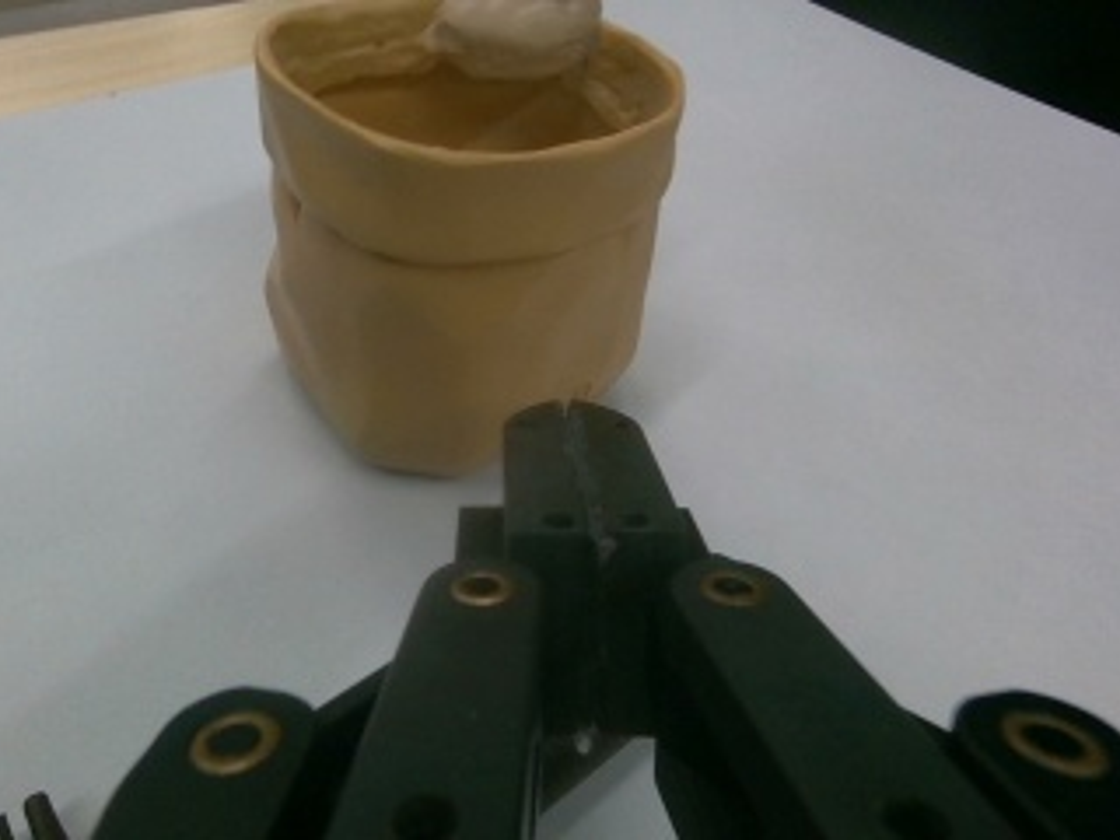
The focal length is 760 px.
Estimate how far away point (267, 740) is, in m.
0.055
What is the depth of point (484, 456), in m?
0.165
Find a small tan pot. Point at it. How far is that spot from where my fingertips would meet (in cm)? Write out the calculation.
Where the fingertips would meet: pixel (555, 470), depth ≈ 11.4 cm
Small tan pot: pixel (467, 187), depth ≈ 11.4 cm
Forward = object depth − fingertip depth = 11.4 − 11.4 = 0.0 cm
Right of the fingertips ≈ -1.3 cm
Down from the fingertips ≈ -4.2 cm
Total distance = √(forward² + right² + down²) = √(0.0² + (-1.3)² + (-4.2)²) = 4.4 cm
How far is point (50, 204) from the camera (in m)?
0.208
